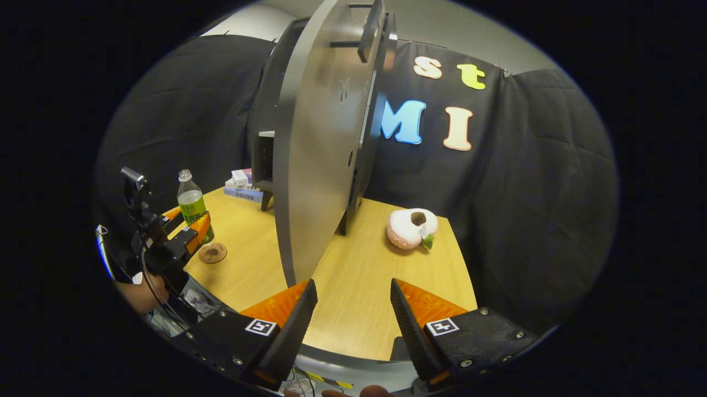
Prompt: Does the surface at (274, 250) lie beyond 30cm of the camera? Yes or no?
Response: Yes.

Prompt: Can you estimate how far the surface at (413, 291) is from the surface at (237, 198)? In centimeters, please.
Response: 76.8cm.

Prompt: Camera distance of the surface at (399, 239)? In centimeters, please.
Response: 50.1cm.

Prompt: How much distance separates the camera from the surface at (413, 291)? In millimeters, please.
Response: 111mm.

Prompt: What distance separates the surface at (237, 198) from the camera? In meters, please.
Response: 0.638m.

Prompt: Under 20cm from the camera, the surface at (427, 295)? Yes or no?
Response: Yes.

